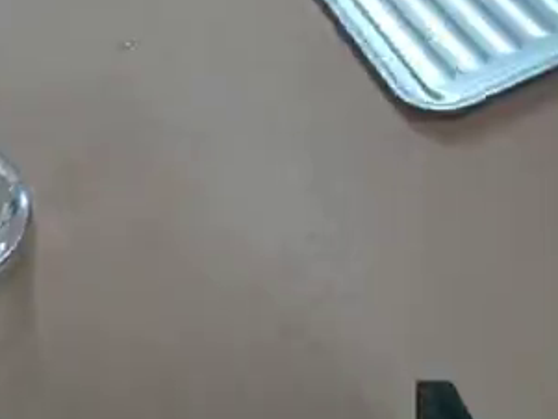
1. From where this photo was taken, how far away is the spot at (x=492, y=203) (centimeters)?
32.6 cm
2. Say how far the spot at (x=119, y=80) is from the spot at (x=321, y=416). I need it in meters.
0.229 m
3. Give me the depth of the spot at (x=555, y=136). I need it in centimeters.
33.7 cm
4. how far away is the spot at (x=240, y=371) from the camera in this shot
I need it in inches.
12.1 in
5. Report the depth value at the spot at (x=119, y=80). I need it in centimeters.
41.6 cm
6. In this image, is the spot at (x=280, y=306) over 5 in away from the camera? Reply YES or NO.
YES
